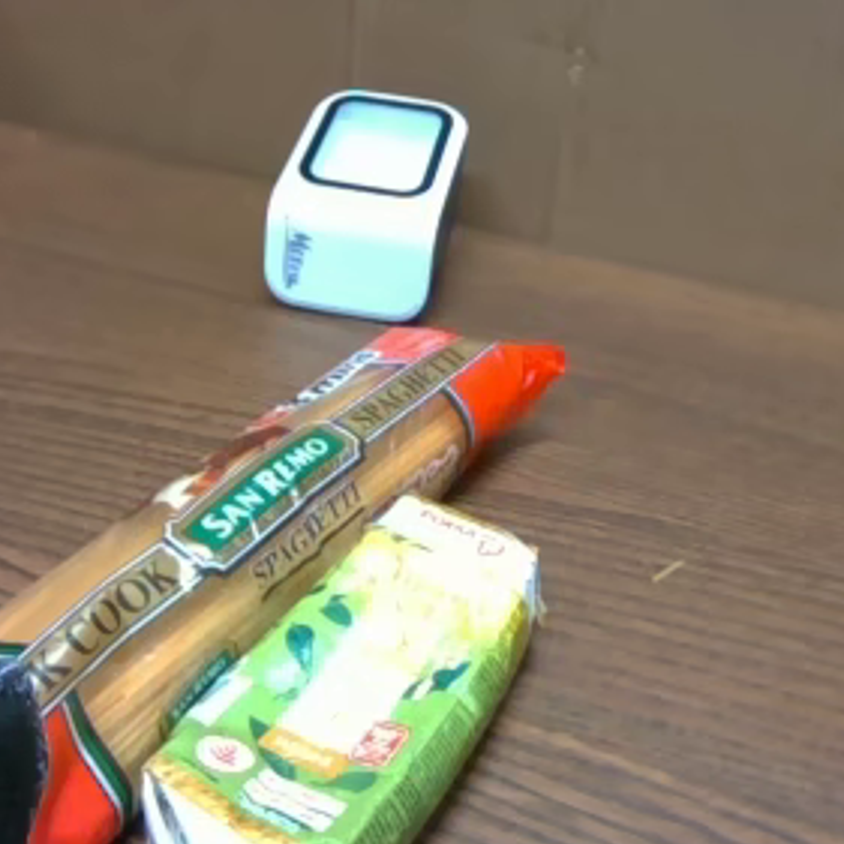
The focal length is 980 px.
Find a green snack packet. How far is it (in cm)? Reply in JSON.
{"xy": [298, 773], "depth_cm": 24.3}
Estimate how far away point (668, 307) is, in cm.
57.3
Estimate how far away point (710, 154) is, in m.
0.583
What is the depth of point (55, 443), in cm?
39.8
